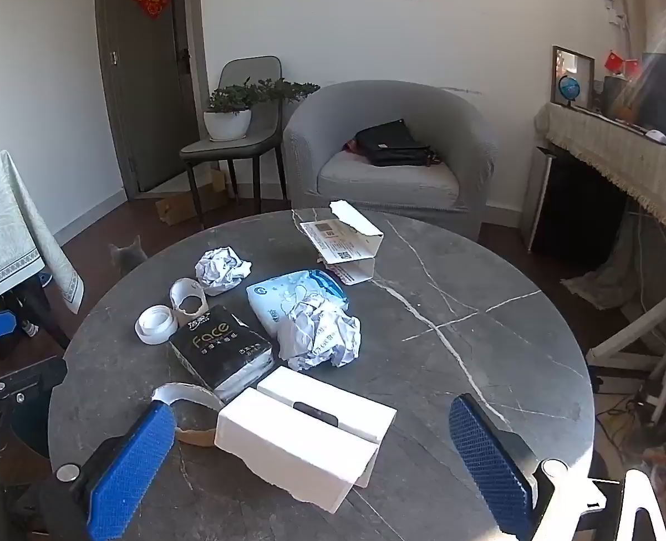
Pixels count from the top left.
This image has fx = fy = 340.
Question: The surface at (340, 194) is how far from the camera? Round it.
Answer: 113 centimetres

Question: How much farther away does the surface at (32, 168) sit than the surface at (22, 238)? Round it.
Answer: 85 centimetres

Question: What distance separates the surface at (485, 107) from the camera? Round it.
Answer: 138 centimetres

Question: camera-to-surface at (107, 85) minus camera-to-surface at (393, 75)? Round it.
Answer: 31 centimetres

